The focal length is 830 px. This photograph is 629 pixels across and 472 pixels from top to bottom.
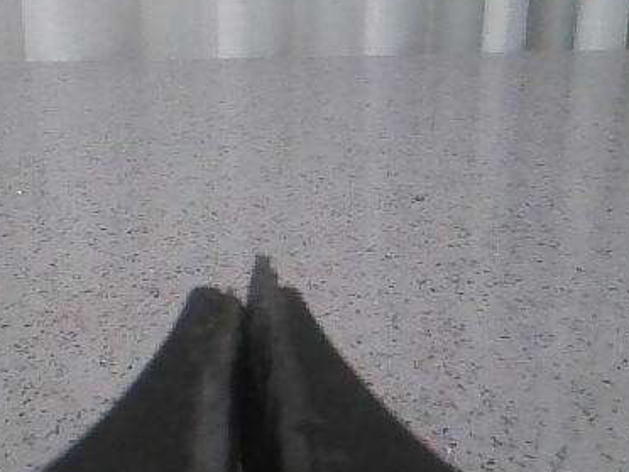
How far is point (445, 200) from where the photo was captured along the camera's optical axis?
430 mm

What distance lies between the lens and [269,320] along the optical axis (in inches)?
4.25

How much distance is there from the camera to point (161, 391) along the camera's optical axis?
0.09 meters

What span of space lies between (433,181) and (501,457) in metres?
0.22

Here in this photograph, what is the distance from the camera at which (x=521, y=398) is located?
0.919 ft

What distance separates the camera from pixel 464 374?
0.954 feet

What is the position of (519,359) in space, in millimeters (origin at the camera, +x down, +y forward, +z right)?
(42, 301, 71)

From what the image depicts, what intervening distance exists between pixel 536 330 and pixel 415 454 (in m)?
0.25

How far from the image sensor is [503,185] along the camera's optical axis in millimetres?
451

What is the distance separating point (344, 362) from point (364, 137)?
16.88 inches

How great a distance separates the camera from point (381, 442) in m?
0.08

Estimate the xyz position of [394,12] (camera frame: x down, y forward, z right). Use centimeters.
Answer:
(-19.6, 72.2, 7.1)

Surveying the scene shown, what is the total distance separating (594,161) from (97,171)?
11.12 inches

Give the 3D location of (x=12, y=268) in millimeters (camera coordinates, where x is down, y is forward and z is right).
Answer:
(14, 356, -131)

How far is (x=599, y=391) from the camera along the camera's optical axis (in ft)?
0.93

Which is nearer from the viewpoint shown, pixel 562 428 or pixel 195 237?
pixel 562 428

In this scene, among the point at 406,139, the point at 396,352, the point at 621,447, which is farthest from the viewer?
the point at 406,139

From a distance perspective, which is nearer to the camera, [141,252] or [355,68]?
[141,252]

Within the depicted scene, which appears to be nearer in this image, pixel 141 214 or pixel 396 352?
pixel 396 352

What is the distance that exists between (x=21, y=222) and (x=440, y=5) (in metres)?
0.47

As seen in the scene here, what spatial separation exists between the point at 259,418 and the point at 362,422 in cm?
1.7

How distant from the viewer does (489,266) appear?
14.36 inches

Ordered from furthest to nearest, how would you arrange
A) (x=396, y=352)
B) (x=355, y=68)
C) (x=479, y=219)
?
1. (x=355, y=68)
2. (x=479, y=219)
3. (x=396, y=352)
